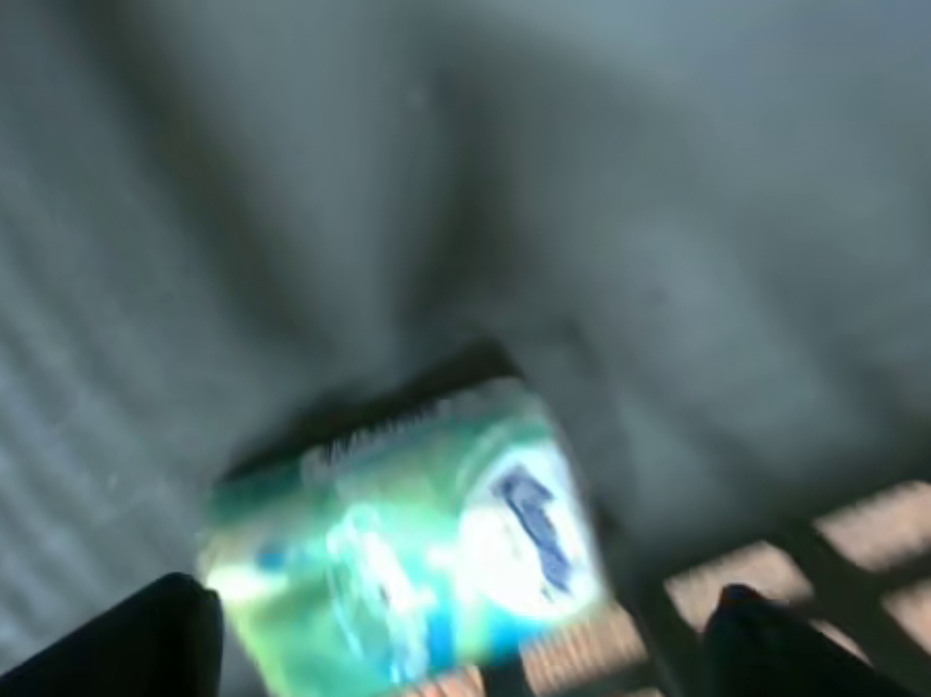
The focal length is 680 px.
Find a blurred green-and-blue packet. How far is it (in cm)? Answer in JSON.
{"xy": [405, 544], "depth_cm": 12.3}
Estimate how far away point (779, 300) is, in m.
0.14
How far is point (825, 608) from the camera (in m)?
0.14
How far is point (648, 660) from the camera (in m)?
0.14
